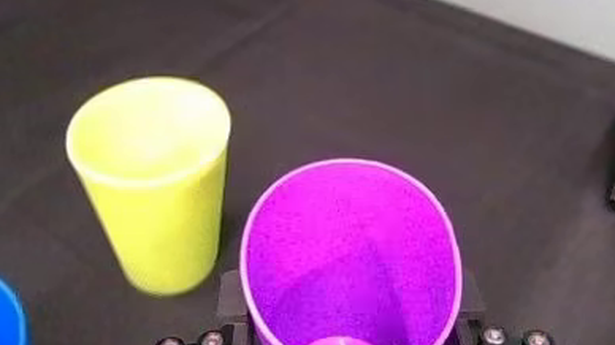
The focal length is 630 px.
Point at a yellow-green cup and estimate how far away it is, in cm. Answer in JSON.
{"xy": [148, 141], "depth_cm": 28.3}
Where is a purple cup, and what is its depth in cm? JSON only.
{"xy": [352, 274], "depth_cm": 19.7}
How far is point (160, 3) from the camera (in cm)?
48.9
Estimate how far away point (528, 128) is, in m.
0.38
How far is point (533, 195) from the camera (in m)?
0.34
